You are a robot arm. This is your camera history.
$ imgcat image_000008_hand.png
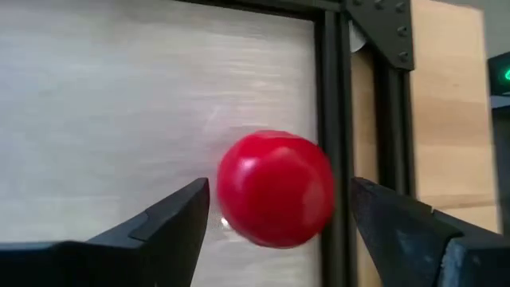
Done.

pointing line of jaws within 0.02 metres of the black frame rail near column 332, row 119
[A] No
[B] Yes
[A] No
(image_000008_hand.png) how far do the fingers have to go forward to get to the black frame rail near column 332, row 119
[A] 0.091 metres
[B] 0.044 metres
[A] 0.091 metres
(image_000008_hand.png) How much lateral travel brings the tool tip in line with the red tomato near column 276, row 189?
Left by 0.002 metres
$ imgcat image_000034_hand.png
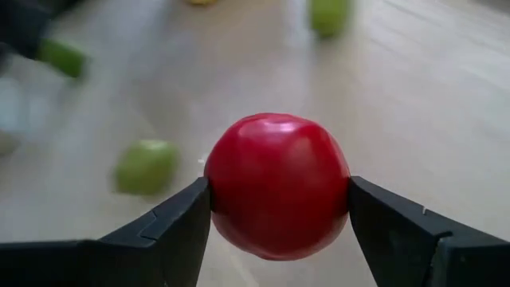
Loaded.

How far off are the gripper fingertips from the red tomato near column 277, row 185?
0.015 metres
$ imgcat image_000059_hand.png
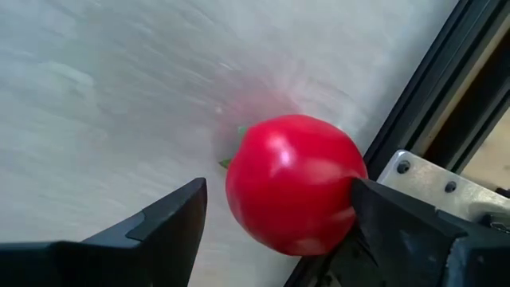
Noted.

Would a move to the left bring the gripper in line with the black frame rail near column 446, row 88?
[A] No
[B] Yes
[A] No
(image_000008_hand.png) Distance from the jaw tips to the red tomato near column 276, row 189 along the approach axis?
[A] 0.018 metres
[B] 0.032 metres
[A] 0.018 metres
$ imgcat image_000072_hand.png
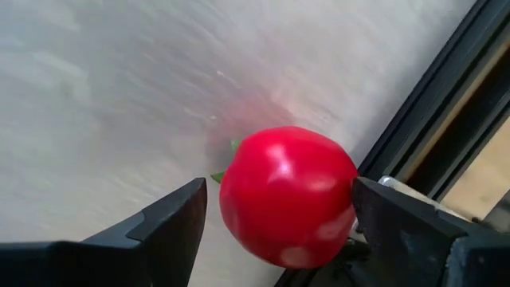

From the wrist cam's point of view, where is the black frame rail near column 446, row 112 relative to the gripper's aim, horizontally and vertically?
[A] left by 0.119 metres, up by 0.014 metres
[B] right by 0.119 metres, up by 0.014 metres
[B] right by 0.119 metres, up by 0.014 metres
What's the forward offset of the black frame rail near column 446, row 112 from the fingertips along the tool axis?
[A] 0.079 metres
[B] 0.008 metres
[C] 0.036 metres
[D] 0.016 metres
[A] 0.079 metres
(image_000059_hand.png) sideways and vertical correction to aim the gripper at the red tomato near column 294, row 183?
Right by 0.004 metres, up by 0.002 metres
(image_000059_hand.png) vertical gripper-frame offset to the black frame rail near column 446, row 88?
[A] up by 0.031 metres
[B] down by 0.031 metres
[A] up by 0.031 metres
